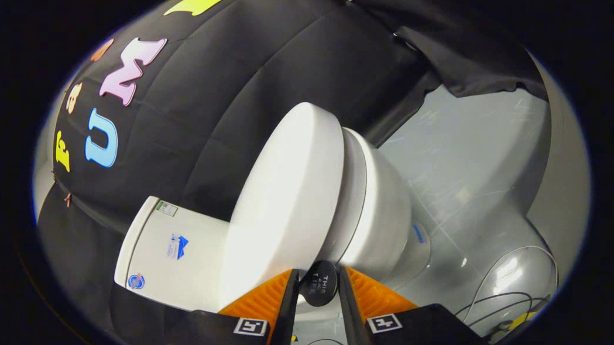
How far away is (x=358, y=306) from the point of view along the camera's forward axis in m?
0.073

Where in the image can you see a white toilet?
(380, 210)

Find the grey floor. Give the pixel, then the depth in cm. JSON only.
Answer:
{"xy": [462, 151], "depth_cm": 55.7}

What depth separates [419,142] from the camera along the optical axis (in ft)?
2.532

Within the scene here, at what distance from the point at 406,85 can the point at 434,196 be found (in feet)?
2.295

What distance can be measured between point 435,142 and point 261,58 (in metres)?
0.851

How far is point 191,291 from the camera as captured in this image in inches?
12.01

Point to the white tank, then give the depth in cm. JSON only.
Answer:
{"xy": [170, 256], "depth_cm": 35.3}

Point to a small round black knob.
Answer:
[319,283]

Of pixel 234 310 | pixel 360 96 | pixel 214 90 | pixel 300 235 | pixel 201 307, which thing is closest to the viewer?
pixel 234 310

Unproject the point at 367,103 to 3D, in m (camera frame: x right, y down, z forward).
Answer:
(0.287, -0.397, 0.832)

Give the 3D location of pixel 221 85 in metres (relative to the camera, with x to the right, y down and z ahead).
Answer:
(-0.349, -0.419, 0.631)

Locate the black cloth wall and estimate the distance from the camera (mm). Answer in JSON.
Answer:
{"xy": [240, 93], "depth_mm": 674}

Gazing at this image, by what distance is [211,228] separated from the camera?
538 mm

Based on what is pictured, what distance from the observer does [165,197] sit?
80.3 centimetres

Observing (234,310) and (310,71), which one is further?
(310,71)

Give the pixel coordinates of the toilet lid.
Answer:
(287,192)

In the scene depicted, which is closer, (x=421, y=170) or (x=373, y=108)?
(x=421, y=170)

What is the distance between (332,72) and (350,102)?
0.616 feet

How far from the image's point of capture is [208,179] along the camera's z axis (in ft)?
2.755

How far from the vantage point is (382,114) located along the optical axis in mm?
890

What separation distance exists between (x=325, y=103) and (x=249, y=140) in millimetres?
381

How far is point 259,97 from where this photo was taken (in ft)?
2.315
